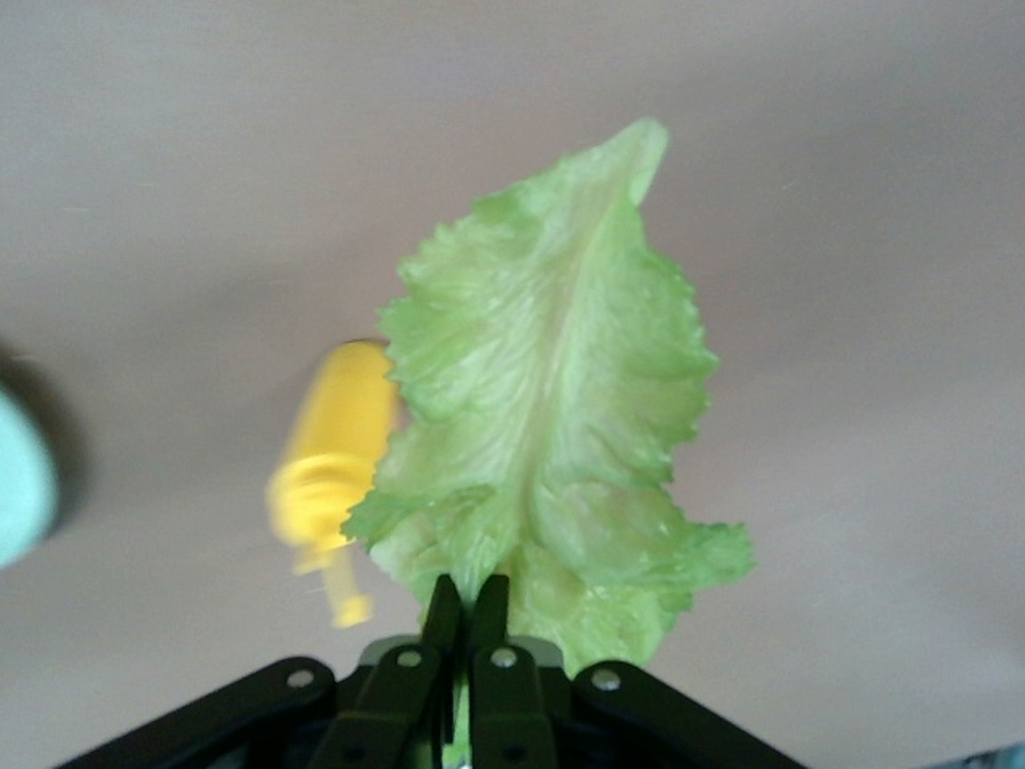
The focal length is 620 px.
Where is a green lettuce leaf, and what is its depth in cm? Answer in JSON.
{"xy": [550, 356], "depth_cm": 14.0}
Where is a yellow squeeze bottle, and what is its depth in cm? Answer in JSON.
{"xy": [322, 479], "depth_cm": 27.6}
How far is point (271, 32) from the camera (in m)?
0.31
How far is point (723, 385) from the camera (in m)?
0.44
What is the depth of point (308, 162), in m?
0.34
